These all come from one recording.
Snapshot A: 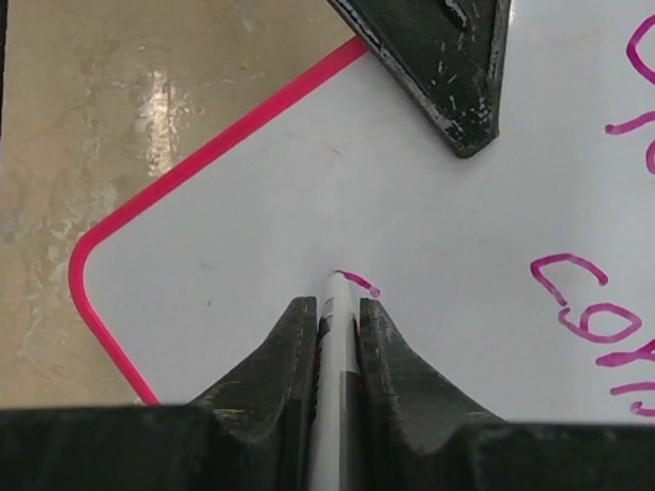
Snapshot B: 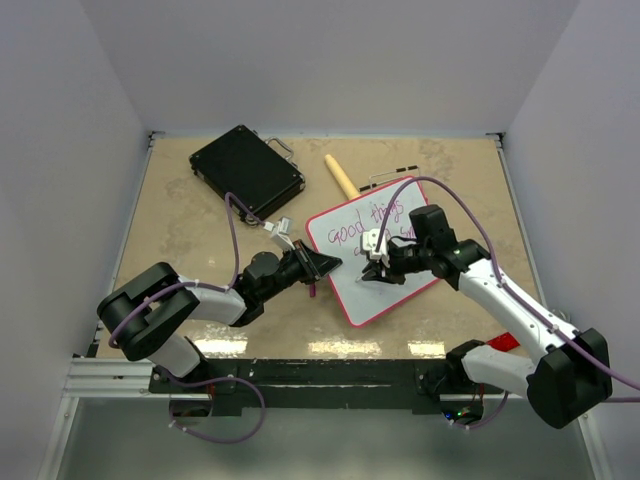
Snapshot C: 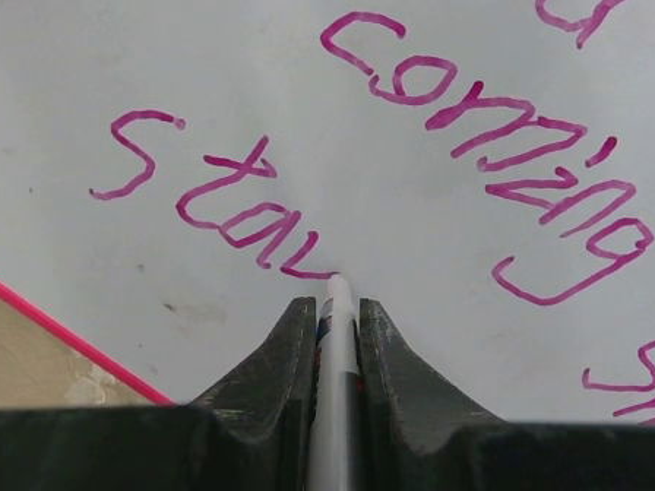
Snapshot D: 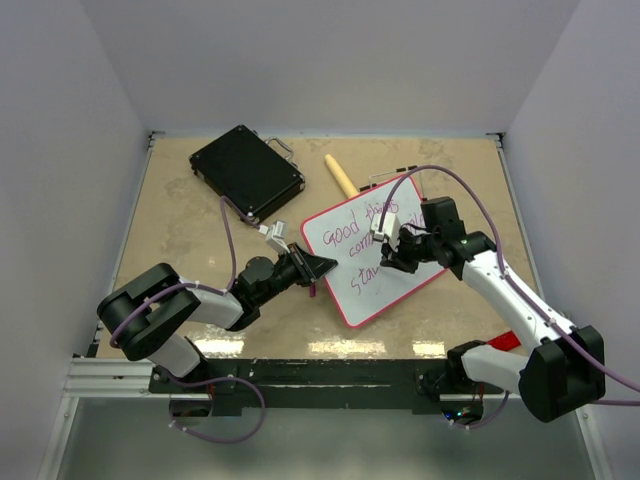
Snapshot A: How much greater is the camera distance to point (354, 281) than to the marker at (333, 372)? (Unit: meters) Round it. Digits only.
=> 0.08
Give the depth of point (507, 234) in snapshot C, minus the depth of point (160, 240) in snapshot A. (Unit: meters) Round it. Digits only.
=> -0.04
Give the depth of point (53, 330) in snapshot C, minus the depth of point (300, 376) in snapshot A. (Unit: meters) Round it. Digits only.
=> 0.12
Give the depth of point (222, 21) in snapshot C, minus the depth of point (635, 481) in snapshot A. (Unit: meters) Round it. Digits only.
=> 0.11
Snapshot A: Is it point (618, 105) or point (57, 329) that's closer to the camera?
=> point (618, 105)
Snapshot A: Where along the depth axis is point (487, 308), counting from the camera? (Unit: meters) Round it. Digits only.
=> 0.18
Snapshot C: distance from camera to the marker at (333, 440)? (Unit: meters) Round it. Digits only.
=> 0.09
